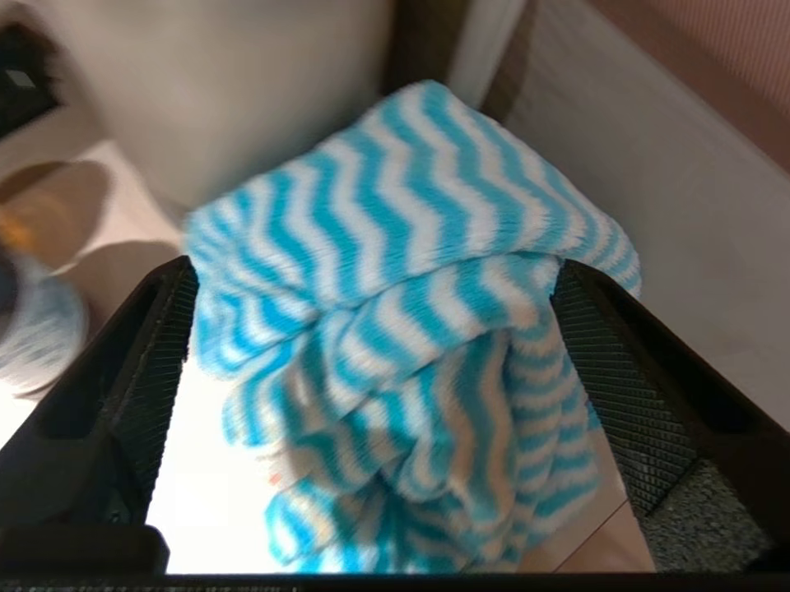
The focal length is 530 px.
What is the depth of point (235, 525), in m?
0.270
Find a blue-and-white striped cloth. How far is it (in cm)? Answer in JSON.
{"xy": [378, 256], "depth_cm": 17.5}
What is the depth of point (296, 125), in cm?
21.3
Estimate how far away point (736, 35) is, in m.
0.154
